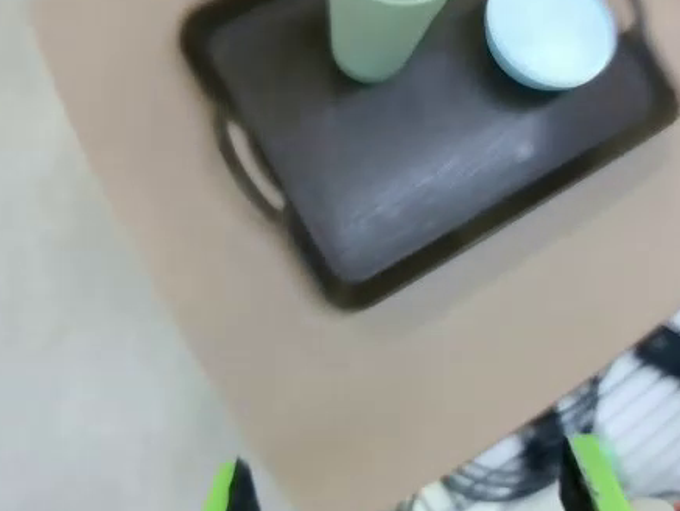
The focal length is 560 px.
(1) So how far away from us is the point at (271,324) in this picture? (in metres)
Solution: About 0.448 metres from the camera.
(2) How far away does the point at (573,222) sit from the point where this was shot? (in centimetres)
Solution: That's 47.0 centimetres.
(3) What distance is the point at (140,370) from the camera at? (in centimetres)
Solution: Maybe 131.7 centimetres.
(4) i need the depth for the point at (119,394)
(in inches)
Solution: I'd say 51.5 inches.
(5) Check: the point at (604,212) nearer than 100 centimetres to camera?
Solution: Yes.
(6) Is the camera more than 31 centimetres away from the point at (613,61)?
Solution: Yes.
